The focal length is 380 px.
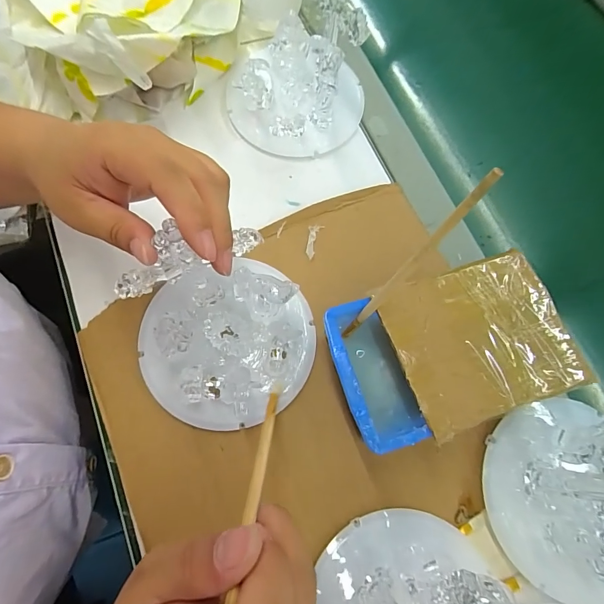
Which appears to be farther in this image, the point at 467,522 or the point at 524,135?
the point at 524,135

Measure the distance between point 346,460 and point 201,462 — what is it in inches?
4.07

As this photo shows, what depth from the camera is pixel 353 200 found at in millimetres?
336

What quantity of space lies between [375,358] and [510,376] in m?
0.087

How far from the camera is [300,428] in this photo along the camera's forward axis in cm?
27.8

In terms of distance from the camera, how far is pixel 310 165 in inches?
13.81

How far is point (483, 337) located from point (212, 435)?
199 mm

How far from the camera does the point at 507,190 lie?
0.506m

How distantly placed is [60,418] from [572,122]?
0.571 metres

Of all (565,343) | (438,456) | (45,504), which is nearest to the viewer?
(45,504)

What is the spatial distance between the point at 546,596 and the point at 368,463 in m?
0.138

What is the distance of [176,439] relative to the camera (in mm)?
271

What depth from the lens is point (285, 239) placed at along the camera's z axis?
0.323 metres

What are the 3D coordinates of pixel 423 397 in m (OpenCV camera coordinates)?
(0.076, 0.060, 0.237)

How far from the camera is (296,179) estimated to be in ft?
1.135

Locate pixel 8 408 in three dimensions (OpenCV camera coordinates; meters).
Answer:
(-0.163, 0.059, 0.210)

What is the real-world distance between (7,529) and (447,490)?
26.6 cm

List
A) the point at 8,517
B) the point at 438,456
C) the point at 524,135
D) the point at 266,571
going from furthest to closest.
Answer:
the point at 524,135 → the point at 438,456 → the point at 8,517 → the point at 266,571

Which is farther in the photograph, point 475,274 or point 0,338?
point 475,274

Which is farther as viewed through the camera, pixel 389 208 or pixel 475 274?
pixel 389 208

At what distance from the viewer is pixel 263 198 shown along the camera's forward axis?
341 mm

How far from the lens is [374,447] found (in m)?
0.227

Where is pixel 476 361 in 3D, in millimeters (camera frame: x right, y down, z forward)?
(113, 38, 244)
